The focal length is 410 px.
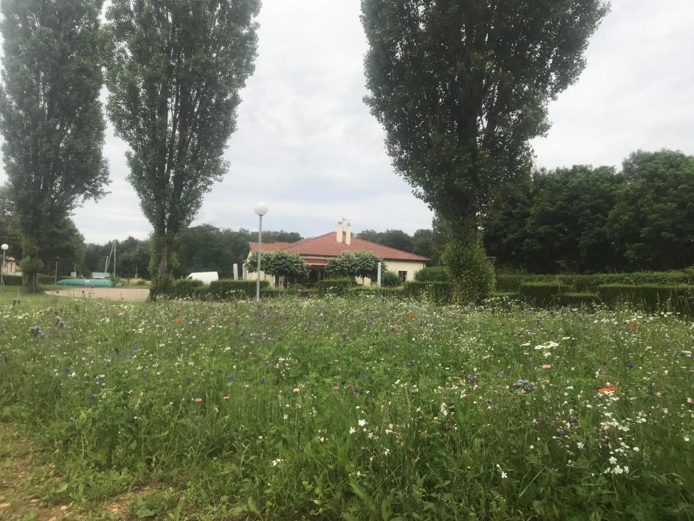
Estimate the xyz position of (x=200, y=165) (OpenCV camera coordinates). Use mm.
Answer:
(-5660, -3687, 16000)

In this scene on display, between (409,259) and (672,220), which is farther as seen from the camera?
(409,259)

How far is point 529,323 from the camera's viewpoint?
17.4 feet

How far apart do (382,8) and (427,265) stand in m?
34.6

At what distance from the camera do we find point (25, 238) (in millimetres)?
21422

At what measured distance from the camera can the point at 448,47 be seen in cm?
1210

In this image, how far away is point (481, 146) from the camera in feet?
39.2

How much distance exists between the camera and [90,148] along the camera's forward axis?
21.8 metres

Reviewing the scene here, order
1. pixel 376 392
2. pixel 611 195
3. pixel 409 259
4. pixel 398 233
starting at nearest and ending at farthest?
pixel 376 392, pixel 611 195, pixel 409 259, pixel 398 233

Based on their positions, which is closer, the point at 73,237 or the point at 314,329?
the point at 314,329

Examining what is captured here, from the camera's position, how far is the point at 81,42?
20.6 m

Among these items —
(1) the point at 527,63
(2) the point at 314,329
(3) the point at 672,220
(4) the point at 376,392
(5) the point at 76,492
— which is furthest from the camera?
(3) the point at 672,220

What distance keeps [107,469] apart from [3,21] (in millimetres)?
25635

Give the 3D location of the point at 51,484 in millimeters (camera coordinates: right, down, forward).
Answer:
(-1804, 1363, 2518)

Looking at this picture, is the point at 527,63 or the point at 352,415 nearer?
the point at 352,415

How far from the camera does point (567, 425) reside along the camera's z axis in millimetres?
2072

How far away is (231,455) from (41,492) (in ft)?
3.58

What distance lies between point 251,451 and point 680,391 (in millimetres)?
2713

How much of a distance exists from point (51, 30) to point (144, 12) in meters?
8.50

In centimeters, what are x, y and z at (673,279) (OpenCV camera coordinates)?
(1210, 72, 1530)

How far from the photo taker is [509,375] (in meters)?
3.14

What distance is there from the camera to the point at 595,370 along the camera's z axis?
340 cm

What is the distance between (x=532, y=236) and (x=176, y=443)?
1404 inches
